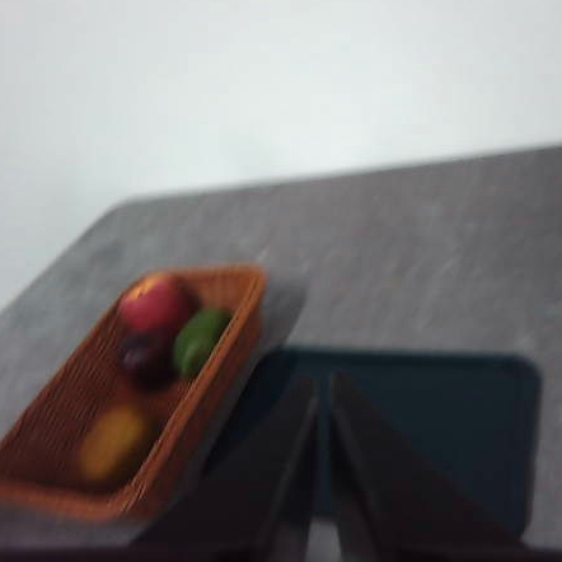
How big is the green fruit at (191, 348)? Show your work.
Physical span ≈ 7.1 cm
Edges: (178, 372), (214, 309)
Span in the image = √((214 - 178)² + (372 - 309)²) = 73 px
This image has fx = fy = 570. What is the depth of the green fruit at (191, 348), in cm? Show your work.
Distance from the camera = focal length × physical span / span in the image = 570 × 7.1 / 73 = 55.4 cm
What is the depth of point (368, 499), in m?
0.078
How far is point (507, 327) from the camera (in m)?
0.524
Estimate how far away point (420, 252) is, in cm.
65.4
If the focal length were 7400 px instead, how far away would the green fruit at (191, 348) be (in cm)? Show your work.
Distance from the camera = focal length × physical span / span in the image = 7400 × 7.1 / 73 = 719.7 cm
